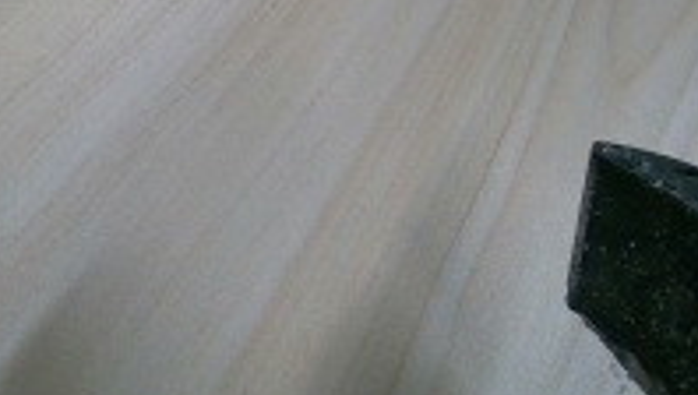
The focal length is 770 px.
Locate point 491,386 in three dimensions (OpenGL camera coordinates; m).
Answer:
(0.021, -0.029, -0.128)

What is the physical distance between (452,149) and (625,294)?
0.065 metres

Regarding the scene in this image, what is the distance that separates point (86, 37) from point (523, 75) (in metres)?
0.085

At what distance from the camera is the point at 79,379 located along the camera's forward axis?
112mm

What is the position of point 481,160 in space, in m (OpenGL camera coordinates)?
(0.023, 0.007, -0.145)

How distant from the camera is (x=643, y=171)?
0.081 m

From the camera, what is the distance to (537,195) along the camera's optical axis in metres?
0.145

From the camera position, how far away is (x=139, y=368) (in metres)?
0.115

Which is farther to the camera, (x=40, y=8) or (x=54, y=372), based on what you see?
(x=40, y=8)

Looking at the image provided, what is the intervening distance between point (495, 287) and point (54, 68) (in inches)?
3.39

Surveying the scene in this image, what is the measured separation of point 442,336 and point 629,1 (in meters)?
0.088

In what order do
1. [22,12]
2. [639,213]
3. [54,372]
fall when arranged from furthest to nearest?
[22,12] → [54,372] → [639,213]

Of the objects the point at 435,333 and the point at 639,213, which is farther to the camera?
the point at 435,333

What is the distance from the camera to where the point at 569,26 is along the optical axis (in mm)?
165

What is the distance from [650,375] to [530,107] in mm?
76

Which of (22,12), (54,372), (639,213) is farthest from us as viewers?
(22,12)

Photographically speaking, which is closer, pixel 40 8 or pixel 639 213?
pixel 639 213

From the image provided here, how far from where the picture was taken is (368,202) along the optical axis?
13.6cm

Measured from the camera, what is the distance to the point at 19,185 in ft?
0.398

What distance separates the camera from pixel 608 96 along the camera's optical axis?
15.9cm

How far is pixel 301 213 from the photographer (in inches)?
5.20

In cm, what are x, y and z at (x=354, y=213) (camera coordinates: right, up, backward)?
(0.0, -0.3, -13.4)

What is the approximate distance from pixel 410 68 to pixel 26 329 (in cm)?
8.5
